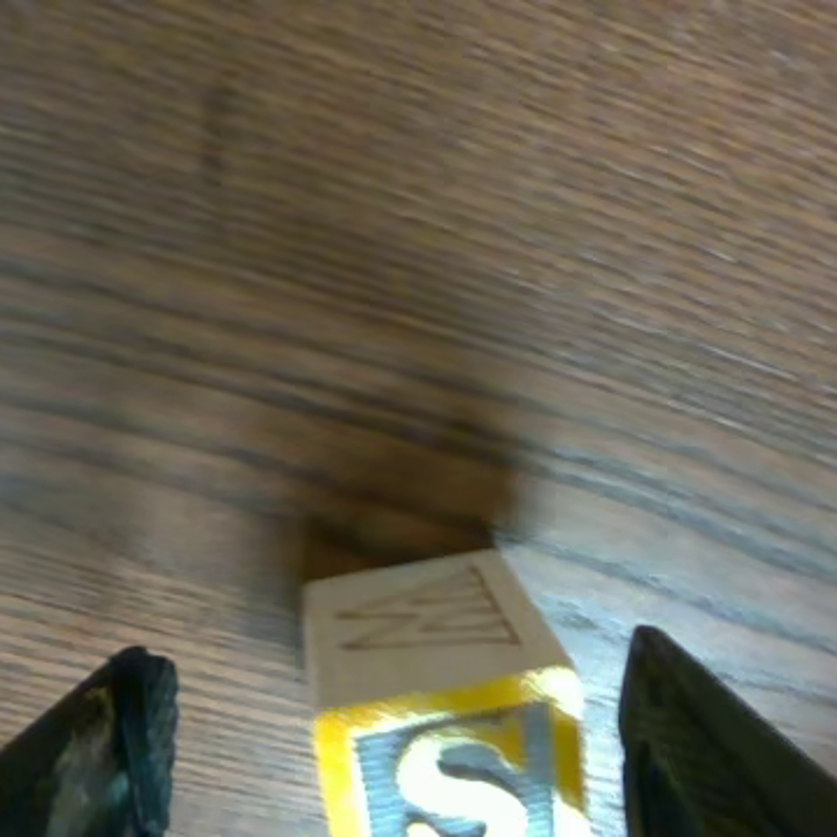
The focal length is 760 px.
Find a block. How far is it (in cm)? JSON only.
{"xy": [445, 687], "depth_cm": 8.4}
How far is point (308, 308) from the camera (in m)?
0.101
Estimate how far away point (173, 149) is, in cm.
9.4
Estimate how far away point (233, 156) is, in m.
0.095
